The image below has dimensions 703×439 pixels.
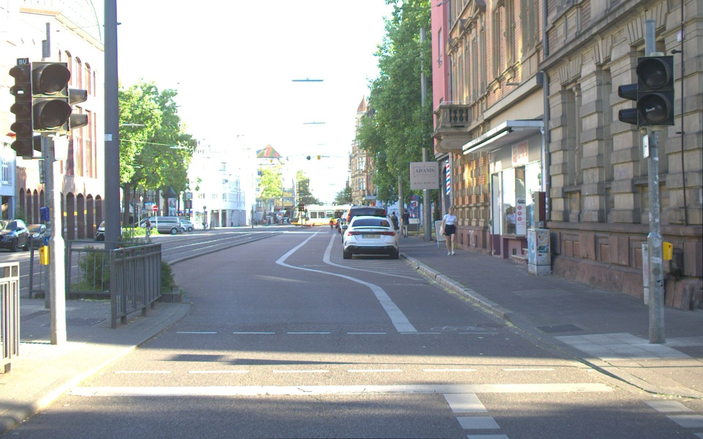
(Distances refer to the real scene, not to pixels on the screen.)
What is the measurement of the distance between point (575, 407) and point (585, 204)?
17.8 meters

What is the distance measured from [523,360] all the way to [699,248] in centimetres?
587

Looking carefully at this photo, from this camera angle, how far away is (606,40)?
2335 cm

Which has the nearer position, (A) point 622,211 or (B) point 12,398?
(B) point 12,398

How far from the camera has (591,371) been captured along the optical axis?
38.2ft

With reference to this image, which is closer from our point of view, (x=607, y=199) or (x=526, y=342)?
(x=526, y=342)

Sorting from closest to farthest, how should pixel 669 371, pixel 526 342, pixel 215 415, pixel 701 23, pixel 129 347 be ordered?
pixel 215 415 → pixel 669 371 → pixel 129 347 → pixel 526 342 → pixel 701 23

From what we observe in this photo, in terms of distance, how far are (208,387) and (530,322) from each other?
24.3 ft

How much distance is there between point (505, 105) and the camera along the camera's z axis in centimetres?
3706

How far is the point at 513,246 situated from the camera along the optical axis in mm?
37307

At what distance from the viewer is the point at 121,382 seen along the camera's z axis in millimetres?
10904

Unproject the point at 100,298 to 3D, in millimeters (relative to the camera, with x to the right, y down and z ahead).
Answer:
(-4042, 1349, 20369)

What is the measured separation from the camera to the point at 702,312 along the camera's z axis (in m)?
16.8

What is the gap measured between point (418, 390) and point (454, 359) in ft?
7.73

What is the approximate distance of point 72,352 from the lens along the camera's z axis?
12.8 m

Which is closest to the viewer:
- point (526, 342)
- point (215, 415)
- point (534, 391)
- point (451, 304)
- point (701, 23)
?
point (215, 415)

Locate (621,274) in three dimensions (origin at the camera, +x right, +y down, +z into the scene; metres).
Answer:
(4.78, 1.03, 21.98)

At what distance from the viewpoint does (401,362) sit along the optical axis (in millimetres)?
12319

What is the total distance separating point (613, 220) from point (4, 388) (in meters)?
15.7

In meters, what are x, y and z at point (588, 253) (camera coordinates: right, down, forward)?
(4.87, 0.78, 25.48)

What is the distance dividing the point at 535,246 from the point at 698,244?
17.1 meters

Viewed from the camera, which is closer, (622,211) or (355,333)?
(355,333)

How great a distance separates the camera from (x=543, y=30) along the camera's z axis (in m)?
31.2
